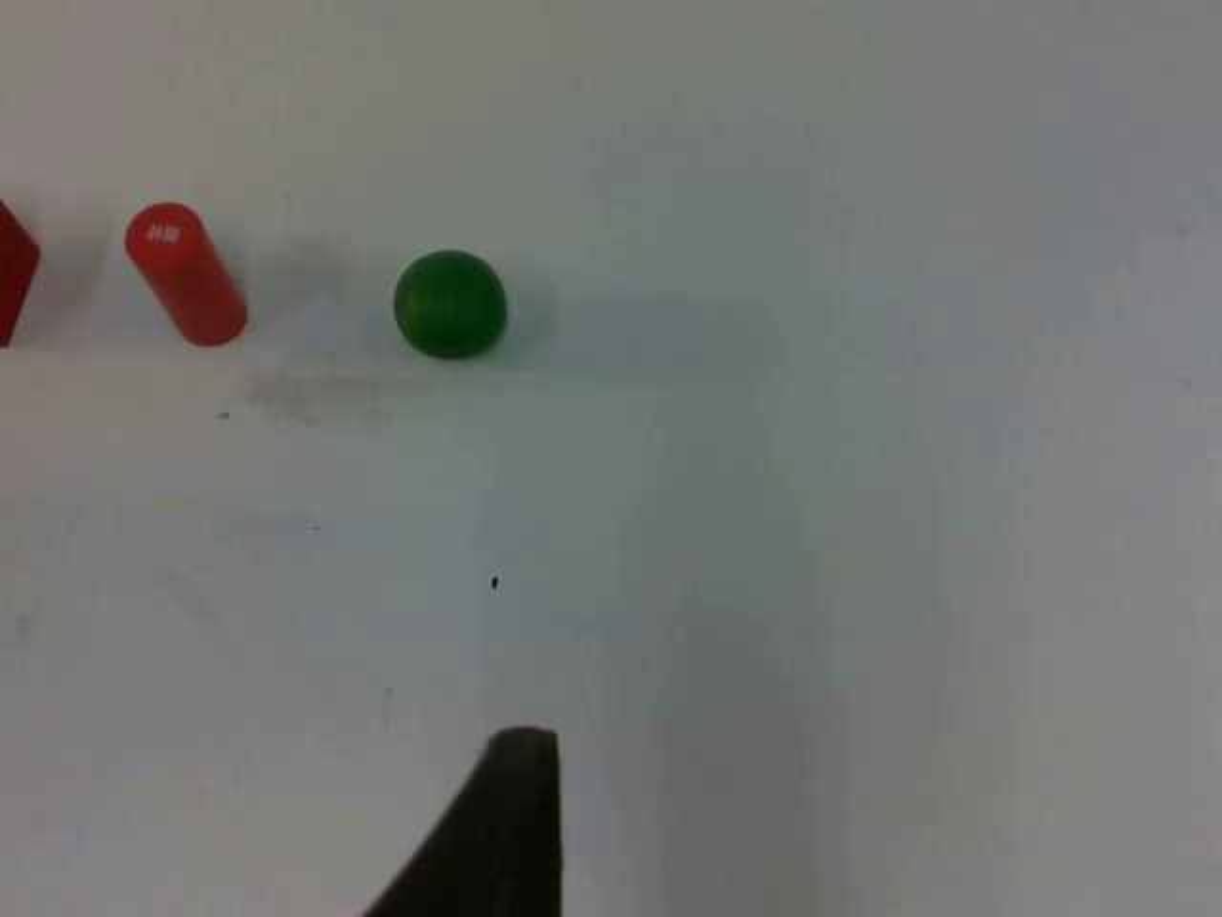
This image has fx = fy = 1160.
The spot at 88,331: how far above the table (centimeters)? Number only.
0.0

